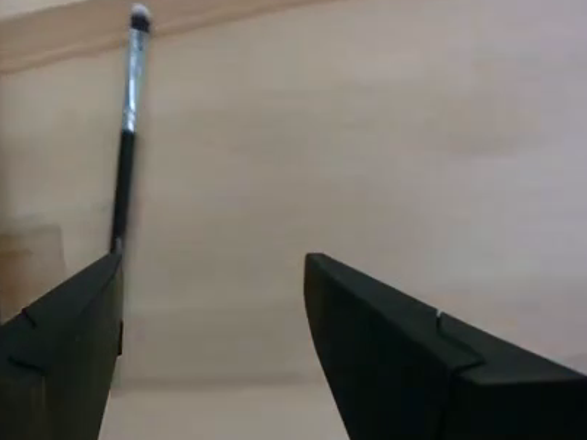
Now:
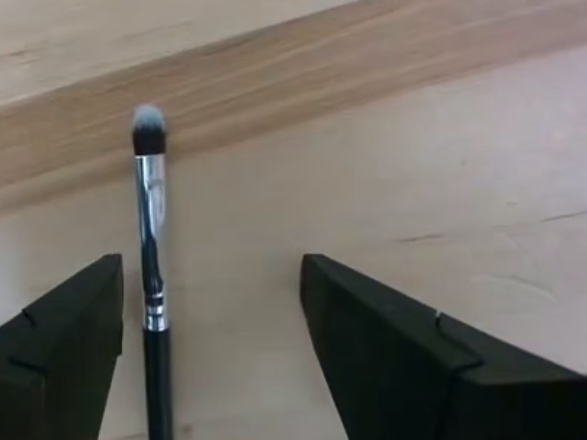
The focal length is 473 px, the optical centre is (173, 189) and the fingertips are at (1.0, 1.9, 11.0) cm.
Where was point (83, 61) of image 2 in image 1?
out of view
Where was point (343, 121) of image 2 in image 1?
[246, 24]
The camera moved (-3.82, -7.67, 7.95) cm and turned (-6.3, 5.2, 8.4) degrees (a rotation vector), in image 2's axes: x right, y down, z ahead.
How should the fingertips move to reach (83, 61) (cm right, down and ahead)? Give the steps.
In image 1: out of view, so can't triangulate
Depth ≈ 11.5 cm
Right of the camera = (x - centre x) × depth / focal length = (83 - 173) × 11.5 / 473 = -2.2 cm
Down from the camera = (y - centre y) × depth / focal length = (61 - 189) × 11.5 / 473 = -3.1 cm
From the fingertips = (right, down, depth) - fingertips = (-2.2, -3.1, 11.5) - (1.0, 1.9, 11.0) = (-3.2, -5.0, 0.5) cm
Between the fingers? no
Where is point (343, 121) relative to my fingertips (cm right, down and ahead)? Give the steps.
In image 1: (246, 24)
Lens distortion: small
With the camera's turn undone = (246, 24) rotated by (6.3, -5.2, -8.4) degrees = (175, -41)
Disparity in x = 175 - 343 = -168 px
Pixels from centre = 175 - 173 = 2 px
Depth = (focal length × move right - pixels from centre × move ahead) / disparity = (473 × (-3.82) - 2 × 7.95) / (-168) = (-1806.86 - 15.9) / (-168) = -1822.76 / (-168) = 10.8 cm
Right of the camera = (x - centre x) × depth / focal length = (343 - 173) × 10.8 / 473 = 3.9 cm
Down from the camera = (y - centre y) × depth / focal length = (121 - 189) × 10.8 / 473 = -1.6 cm
From the fingertips = (right, down, depth) - fingertips = (3.9, -1.6, 10.8) - (1.0, 1.9, 11.0) = (2.9, -3.5, -0.2) cm
Between the fingers? no
